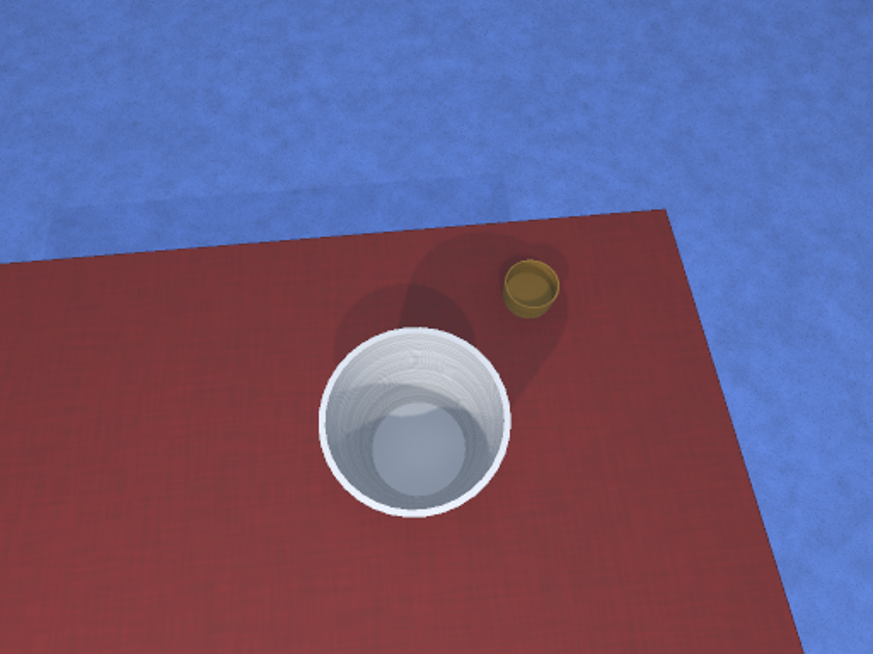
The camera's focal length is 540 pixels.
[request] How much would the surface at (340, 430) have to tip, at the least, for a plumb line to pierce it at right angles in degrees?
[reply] 81
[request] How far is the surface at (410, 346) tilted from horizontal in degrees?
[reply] 81
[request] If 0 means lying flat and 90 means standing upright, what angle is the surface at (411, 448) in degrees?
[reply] 0
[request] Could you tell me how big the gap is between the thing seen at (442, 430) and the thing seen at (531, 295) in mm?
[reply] 74
